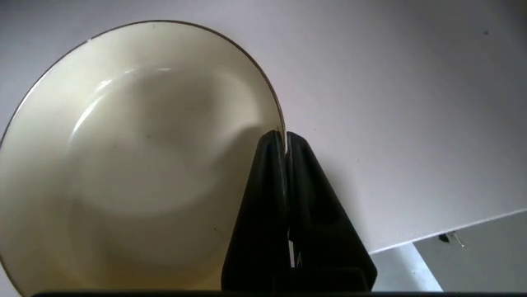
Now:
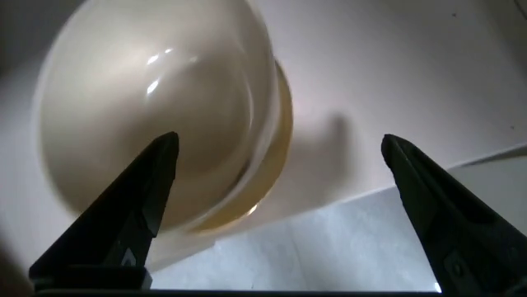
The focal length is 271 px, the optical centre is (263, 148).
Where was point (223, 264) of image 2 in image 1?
out of view
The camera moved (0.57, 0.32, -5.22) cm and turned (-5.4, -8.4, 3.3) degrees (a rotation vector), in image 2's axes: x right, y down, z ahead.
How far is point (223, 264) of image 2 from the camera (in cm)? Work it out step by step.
Match in image 1: out of view, so can't triangulate
Estimated depth ≈ 19.0 cm
